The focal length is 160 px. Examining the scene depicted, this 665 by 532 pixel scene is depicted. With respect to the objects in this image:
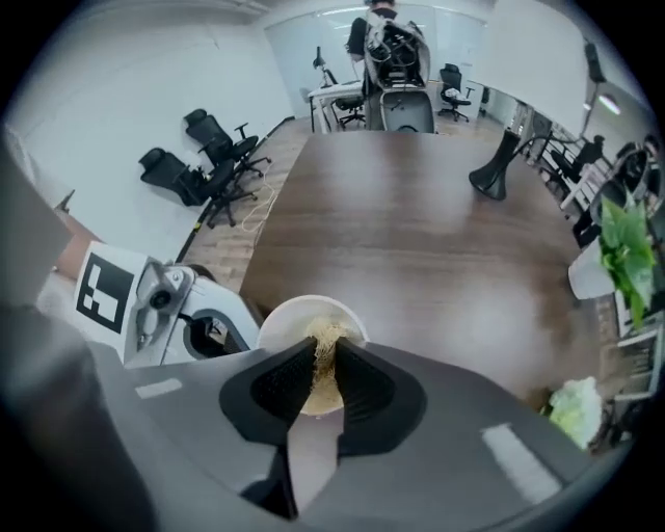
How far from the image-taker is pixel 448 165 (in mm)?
287

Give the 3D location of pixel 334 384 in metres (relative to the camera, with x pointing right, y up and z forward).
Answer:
(0.003, -0.096, 0.104)

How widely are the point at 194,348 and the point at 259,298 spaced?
0.12 meters

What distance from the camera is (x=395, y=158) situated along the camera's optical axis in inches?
12.68

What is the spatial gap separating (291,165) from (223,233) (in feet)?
3.90

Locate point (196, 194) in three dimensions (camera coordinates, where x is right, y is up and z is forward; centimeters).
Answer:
(-130.2, 65.0, 119.0)

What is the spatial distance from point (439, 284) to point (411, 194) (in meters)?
0.17

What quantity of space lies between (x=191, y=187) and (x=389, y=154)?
1.72 meters

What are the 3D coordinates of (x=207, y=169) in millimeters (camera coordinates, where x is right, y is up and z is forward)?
(-1420, 1056, 1382)

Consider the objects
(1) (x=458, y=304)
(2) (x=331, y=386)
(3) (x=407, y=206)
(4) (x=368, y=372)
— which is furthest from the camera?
(3) (x=407, y=206)

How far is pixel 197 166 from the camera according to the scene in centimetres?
112.9

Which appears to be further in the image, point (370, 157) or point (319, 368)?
point (370, 157)

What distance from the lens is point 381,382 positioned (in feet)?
0.20

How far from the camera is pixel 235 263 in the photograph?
1.25 metres

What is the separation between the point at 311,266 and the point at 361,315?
99 mm

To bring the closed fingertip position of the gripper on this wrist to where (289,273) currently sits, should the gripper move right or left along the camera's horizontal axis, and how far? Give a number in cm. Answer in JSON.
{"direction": "left", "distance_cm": 5.5}

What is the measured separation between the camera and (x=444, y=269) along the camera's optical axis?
0.632ft

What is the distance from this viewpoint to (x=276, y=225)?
0.28m

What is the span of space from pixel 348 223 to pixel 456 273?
0.594ft

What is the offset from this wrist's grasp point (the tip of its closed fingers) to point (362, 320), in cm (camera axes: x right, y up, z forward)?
(4.6, -2.0, 7.9)

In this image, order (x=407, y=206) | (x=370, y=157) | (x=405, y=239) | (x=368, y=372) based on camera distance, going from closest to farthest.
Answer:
(x=368, y=372)
(x=405, y=239)
(x=407, y=206)
(x=370, y=157)

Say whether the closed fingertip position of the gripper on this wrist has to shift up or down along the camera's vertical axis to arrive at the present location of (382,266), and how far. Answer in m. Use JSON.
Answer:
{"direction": "up", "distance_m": 0.046}

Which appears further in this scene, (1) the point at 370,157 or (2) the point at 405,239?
(1) the point at 370,157

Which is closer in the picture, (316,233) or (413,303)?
(413,303)

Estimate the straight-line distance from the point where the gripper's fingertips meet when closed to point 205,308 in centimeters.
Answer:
10.0

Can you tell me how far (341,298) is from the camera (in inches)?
7.97

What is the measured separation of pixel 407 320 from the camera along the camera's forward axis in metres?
0.17
